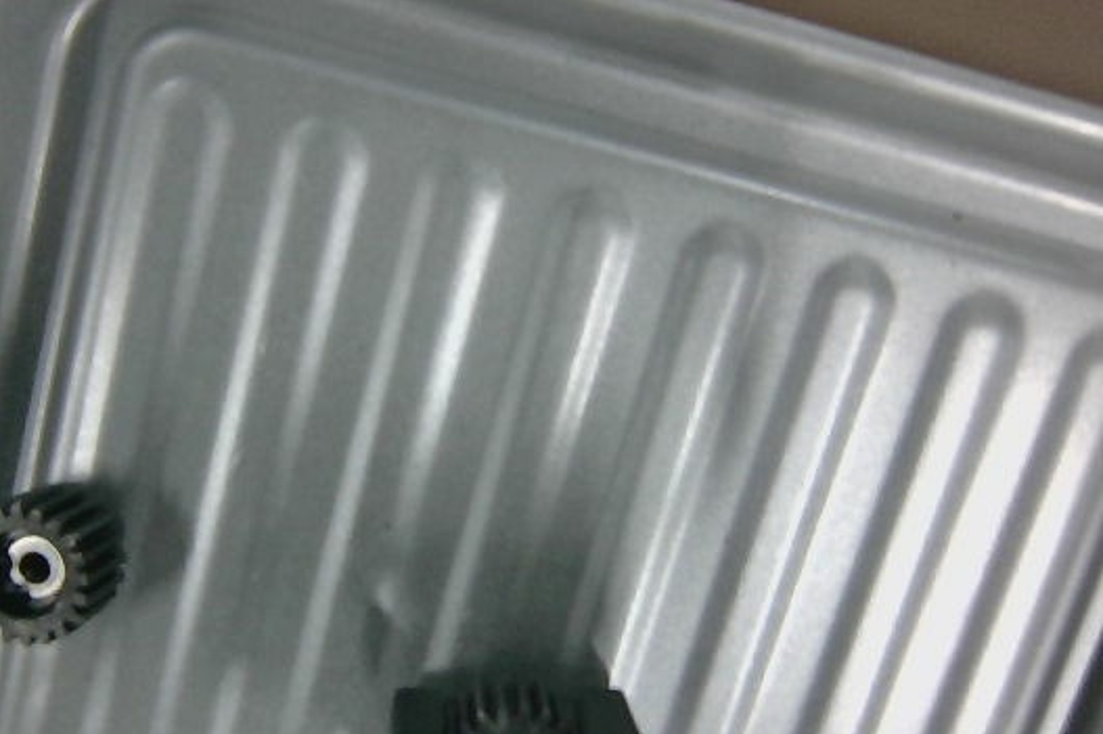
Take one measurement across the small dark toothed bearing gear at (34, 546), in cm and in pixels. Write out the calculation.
Real size ≈ 2.1 cm
Opposite edges: (11, 499), (75, 628)
Size in pixels = √((75 - 11)² + (628 - 499)²) = 144 px
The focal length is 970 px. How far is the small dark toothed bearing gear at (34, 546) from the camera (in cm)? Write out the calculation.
Depth = focal length · real size / size in pixels = 970 · 2.1 / 144 = 14.1 cm
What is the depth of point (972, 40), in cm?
13.8
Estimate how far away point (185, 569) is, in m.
0.153
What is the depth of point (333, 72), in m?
0.140
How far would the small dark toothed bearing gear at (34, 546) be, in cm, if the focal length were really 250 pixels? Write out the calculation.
Depth = focal length · real size / size in pixels = 250 · 2.1 / 144 = 3.6 cm
